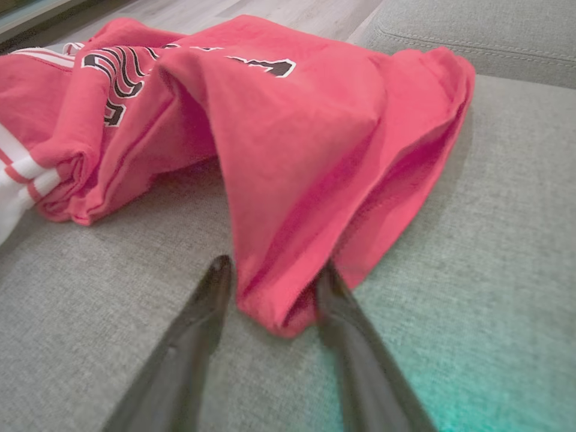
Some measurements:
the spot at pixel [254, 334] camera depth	0.088 m.
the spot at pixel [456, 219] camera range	0.110 m.
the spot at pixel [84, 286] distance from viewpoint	0.108 m.
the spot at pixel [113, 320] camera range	0.097 m.
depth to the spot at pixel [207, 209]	0.127 m.
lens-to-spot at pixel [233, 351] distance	0.087 m.
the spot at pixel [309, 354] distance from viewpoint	0.084 m.
